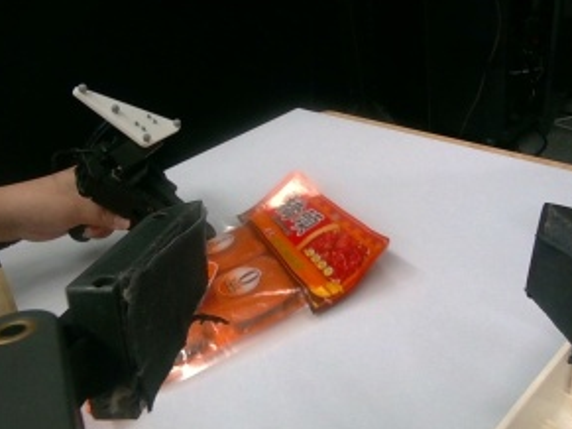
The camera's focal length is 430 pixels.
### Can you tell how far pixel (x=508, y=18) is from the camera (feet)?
4.5 feet

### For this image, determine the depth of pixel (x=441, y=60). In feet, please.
4.8 feet

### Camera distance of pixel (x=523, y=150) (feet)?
5.5 feet

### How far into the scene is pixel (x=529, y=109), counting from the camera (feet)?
5.5 feet

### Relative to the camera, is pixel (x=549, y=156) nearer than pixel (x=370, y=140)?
no

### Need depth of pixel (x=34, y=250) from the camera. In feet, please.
1.8 feet

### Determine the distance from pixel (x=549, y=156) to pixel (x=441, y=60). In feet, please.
2.0 feet

